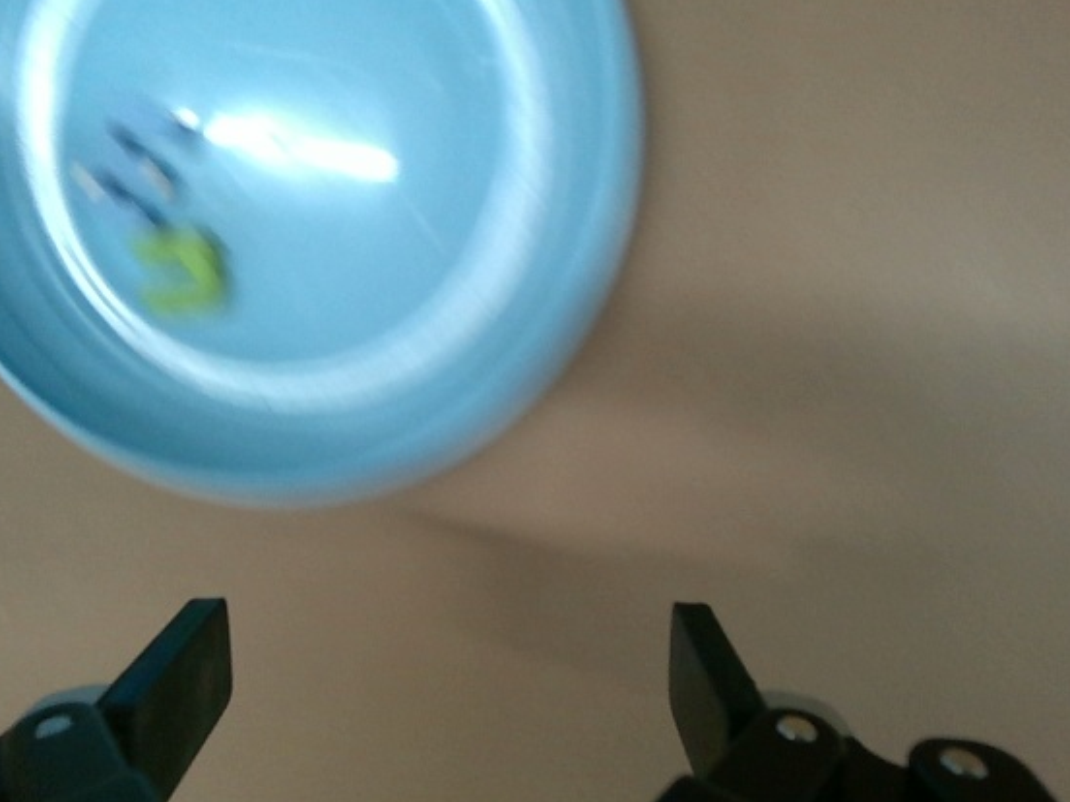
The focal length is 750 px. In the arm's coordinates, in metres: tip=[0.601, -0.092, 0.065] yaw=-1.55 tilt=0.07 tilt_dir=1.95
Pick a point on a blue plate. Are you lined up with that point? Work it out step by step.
Blue plate: at (264, 167)
Where the gripper would land: (478, 538)
Error right in the image ≈ -0.058 m
Error up in the image ≈ 0.112 m
Image right, in the arm's axes = (cos(yaw), sin(yaw)) = (cos(-1.55), sin(-1.55)) = (0.021, -1.000)
Image up, in the arm's axes = (-sin(yaw), cos(yaw)) = (1.000, 0.021)
Move = error right · image right + error up · image up = -0.058 · (0.021, -1.000) + 0.112 · (1.000, 0.021) = (0.111, 0.060) m
Target = tip + move = (0.601, -0.092) + (0.111, 0.060) = (0.712, -0.032) m
Length of the move = √(0.111² + 0.060²) = 0.126 m
Lined up (within 0.02 m)? 0.126 ≥ 0.02, so no
